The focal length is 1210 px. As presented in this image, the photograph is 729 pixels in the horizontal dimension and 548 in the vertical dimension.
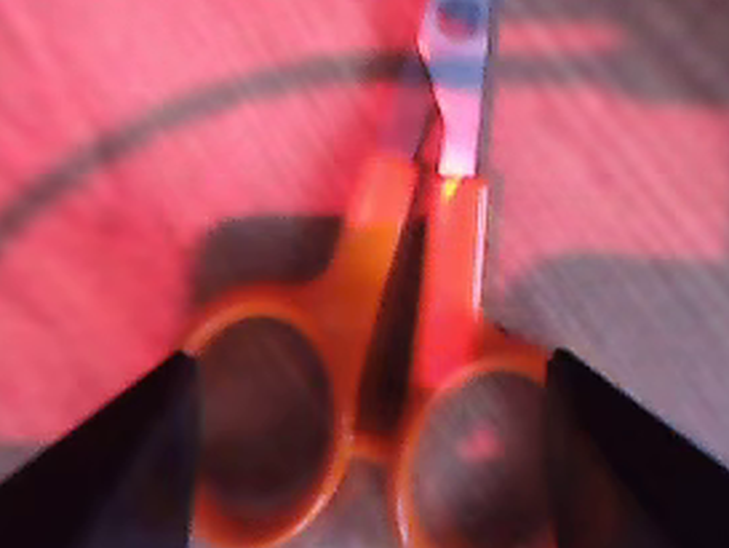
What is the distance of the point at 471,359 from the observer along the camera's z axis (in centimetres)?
14.4

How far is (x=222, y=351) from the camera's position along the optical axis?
0.152 meters

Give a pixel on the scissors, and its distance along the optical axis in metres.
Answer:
(401, 370), 0.148 metres

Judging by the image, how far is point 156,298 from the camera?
0.498 ft

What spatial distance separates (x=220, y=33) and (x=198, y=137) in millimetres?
13

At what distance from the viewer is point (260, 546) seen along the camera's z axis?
0.149 meters

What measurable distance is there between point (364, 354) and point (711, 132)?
0.048m

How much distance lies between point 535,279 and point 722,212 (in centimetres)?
2.3

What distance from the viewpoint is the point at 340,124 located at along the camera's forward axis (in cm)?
14.5

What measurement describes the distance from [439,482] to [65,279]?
5.2 cm

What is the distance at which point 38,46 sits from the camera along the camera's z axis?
14.7cm

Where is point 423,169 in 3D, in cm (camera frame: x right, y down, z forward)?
(0.7, -1.2, 14.4)

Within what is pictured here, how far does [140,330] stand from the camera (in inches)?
6.01

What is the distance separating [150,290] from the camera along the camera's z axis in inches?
5.97

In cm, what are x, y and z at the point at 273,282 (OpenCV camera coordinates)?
(-1.1, 0.1, 15.0)
